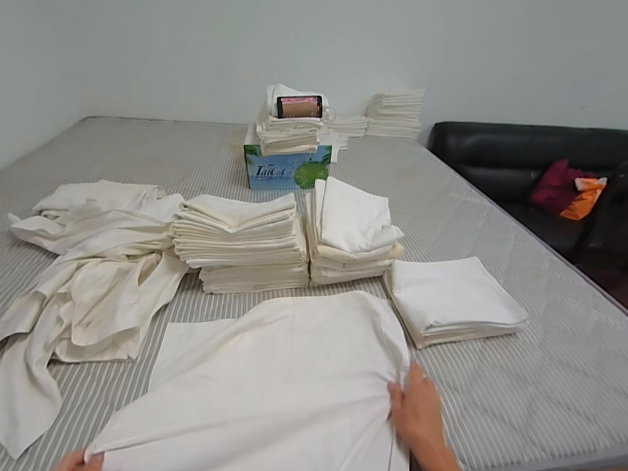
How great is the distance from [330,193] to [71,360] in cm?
65.4

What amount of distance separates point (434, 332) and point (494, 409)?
0.161 meters

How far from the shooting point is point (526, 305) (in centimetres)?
68.3

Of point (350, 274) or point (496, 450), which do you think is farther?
point (350, 274)

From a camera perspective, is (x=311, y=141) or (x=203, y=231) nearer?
(x=203, y=231)

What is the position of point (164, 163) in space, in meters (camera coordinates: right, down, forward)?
(-0.660, -0.320, 1.220)

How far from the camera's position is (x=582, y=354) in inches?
23.57

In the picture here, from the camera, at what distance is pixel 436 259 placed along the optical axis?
2.704ft

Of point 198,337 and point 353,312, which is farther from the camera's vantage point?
point 353,312

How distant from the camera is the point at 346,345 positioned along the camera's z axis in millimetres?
589

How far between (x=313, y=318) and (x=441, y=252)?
467 millimetres

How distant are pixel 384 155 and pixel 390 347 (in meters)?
1.088

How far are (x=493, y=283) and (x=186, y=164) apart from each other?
1.229 m

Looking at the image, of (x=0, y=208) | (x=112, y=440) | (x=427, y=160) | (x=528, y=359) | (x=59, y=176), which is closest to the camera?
(x=112, y=440)

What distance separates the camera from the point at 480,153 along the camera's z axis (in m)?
1.712

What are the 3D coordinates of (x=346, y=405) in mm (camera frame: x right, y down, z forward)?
(59, 313, 509)

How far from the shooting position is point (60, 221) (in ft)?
2.530

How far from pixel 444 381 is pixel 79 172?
137.8cm

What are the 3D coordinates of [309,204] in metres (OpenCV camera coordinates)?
(-0.012, -0.090, 0.784)

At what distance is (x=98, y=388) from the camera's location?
1.589 ft

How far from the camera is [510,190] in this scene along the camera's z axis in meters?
1.677

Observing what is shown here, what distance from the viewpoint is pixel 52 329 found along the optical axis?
19.29 inches

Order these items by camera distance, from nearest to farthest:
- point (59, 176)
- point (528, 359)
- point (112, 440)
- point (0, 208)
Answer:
point (112, 440), point (528, 359), point (0, 208), point (59, 176)
